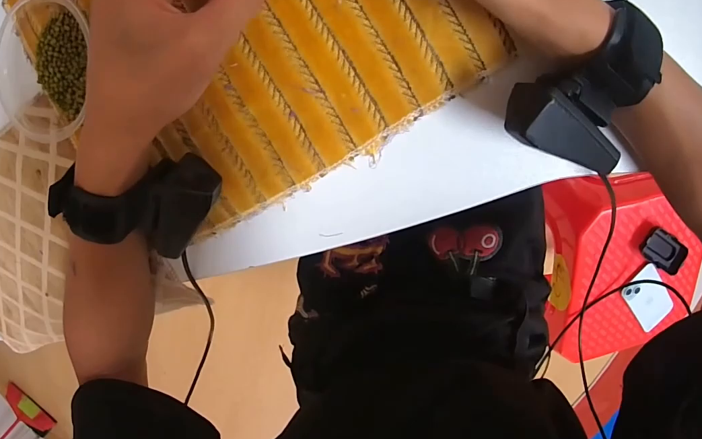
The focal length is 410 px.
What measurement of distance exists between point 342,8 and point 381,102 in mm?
57

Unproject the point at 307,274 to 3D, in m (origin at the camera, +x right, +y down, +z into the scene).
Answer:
(-0.050, 0.065, 0.485)

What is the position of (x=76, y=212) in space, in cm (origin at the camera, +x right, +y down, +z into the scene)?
(-14.4, 0.0, 18.4)

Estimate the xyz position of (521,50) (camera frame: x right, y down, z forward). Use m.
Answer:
(0.101, -0.090, 0.206)

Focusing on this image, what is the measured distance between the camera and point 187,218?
21.9 cm

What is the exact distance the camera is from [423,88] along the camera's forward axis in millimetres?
220

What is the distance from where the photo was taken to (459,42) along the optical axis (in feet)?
0.68

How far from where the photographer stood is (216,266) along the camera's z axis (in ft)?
0.93

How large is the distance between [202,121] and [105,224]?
0.09 metres

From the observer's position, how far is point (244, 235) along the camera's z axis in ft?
0.88

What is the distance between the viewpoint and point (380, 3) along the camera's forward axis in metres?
0.20

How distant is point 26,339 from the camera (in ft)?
1.21

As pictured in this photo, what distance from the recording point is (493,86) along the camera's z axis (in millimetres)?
217

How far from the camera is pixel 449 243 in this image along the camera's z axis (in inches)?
16.93

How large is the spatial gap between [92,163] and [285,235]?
13.0 cm
